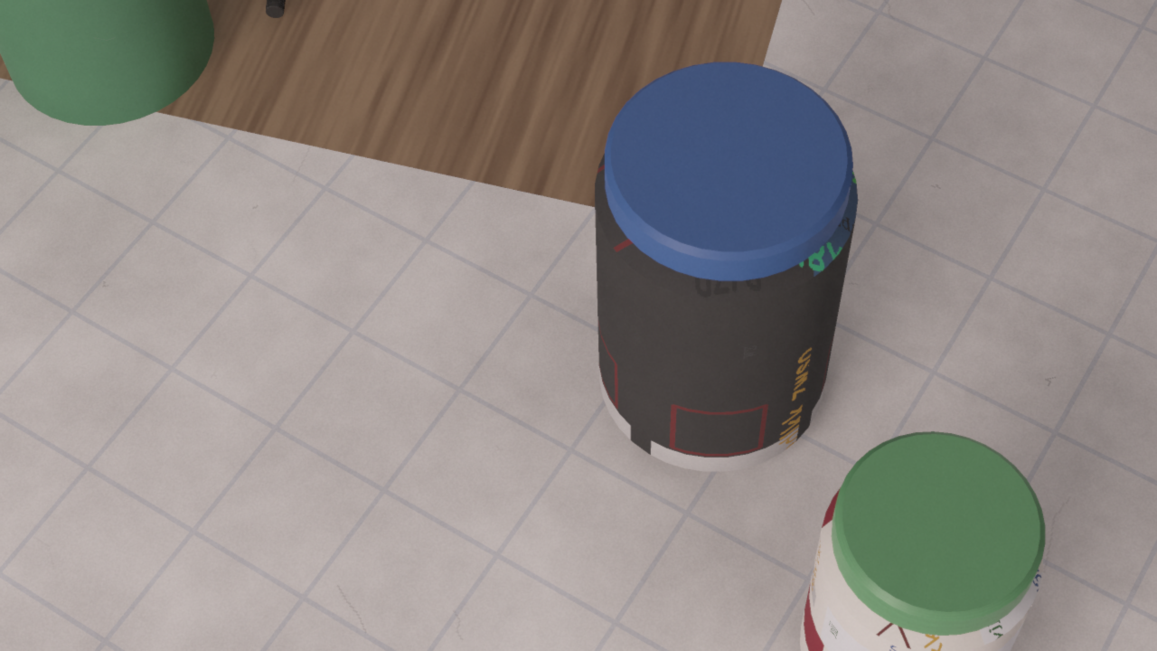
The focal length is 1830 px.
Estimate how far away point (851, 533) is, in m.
0.55
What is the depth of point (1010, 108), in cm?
75.9
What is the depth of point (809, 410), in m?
0.66
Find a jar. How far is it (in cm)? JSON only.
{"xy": [720, 262], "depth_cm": 55.7}
